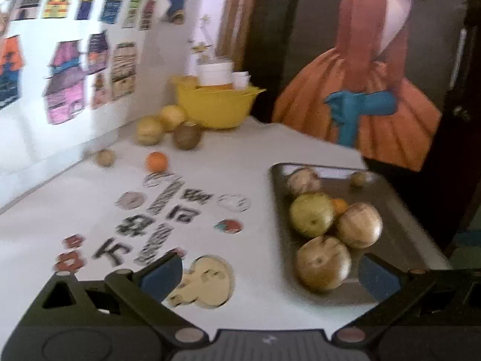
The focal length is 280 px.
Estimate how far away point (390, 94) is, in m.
0.852
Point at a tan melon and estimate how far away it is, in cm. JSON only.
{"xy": [323, 263], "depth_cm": 23.3}
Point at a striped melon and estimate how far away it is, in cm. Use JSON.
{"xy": [359, 224], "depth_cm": 29.0}
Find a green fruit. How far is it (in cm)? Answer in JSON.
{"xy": [311, 215], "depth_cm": 29.3}
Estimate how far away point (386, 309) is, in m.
0.067
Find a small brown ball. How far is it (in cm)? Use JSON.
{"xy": [357, 178], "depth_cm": 45.1}
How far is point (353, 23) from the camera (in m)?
0.765
